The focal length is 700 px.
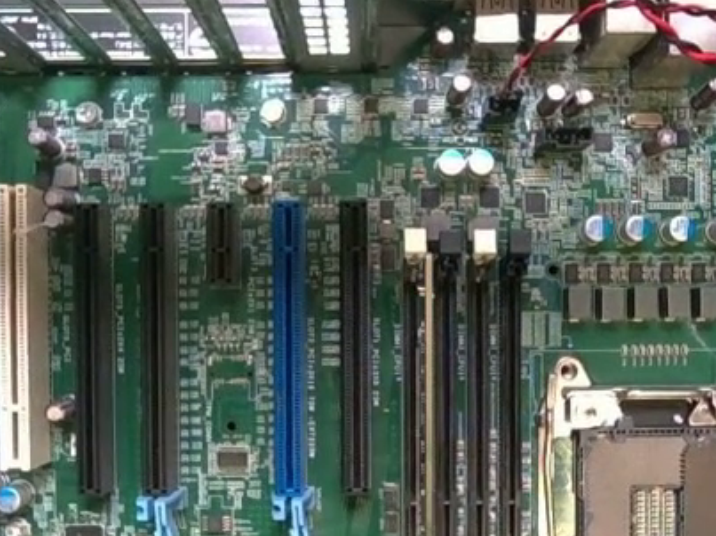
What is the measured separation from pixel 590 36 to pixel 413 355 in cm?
11.1

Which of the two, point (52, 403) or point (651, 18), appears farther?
point (52, 403)

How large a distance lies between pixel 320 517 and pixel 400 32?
15.8cm

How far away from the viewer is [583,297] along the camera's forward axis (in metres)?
0.218

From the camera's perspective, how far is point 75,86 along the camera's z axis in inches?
9.11

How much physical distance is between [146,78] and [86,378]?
0.097 metres

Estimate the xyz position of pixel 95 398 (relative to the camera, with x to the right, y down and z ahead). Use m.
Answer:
(-0.082, 0.041, 0.217)

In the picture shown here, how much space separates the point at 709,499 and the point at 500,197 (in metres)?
0.119

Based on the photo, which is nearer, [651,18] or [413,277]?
[651,18]

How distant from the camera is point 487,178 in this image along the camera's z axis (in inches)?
8.86

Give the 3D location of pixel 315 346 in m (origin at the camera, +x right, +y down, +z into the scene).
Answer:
(-0.014, 0.026, 0.224)

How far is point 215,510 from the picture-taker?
0.720 feet

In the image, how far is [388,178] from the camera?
22.8cm

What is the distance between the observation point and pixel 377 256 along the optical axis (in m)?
0.226

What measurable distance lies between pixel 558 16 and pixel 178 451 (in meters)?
0.179

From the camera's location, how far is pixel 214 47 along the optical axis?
21.4 cm

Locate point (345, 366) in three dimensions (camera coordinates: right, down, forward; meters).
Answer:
(-0.004, 0.031, 0.218)

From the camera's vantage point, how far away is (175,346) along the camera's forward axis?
0.730 feet

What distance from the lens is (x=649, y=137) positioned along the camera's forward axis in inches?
8.95

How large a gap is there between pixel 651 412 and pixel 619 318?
3.3cm
